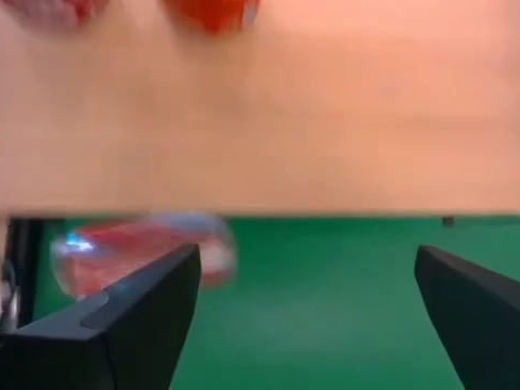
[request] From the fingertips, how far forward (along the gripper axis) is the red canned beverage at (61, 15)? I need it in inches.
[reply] 5.2 inches
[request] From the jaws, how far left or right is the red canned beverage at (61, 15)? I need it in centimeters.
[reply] Left by 13.9 centimeters
